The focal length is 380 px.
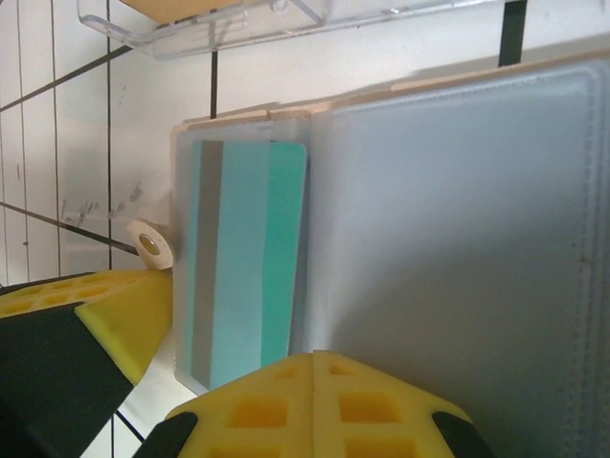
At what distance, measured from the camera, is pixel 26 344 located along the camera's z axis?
0.116m

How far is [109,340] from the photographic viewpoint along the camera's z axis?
12.7cm

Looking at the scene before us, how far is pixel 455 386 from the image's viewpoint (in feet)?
0.252

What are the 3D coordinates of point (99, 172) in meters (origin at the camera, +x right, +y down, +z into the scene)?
(-0.119, -0.032, 0.218)

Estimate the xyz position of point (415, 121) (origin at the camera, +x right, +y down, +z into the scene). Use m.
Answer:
(0.023, -0.022, 0.079)

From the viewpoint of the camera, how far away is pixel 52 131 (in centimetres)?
27.8

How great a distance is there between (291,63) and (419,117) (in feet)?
0.166

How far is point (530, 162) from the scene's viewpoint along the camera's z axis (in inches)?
2.55

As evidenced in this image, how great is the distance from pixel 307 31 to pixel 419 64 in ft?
0.124

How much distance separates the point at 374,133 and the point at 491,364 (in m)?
0.053

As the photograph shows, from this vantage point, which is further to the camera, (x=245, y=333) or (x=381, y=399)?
(x=245, y=333)

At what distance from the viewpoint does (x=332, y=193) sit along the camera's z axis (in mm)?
94

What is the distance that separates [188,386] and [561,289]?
0.402 feet

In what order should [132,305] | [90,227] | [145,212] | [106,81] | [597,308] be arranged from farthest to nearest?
[90,227]
[106,81]
[145,212]
[132,305]
[597,308]

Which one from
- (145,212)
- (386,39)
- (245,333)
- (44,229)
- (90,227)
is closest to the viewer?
(386,39)

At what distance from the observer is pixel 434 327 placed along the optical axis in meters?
0.079

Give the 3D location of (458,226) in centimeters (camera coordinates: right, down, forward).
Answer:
(3.0, 0.0, 7.4)

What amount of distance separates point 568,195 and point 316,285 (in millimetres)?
59

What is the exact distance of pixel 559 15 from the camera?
0.067 m

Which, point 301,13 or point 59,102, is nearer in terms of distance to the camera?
point 301,13

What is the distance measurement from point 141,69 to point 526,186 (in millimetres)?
173

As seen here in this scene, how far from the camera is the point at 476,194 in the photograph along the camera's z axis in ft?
0.233

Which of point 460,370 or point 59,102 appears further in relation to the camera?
point 59,102
